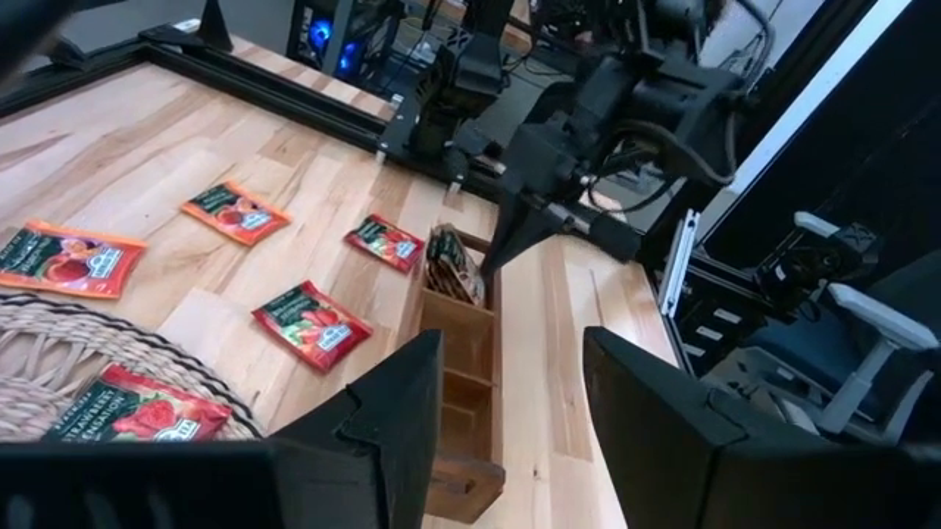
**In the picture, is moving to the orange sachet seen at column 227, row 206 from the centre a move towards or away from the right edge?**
away from

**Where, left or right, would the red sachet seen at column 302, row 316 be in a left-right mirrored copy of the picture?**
right

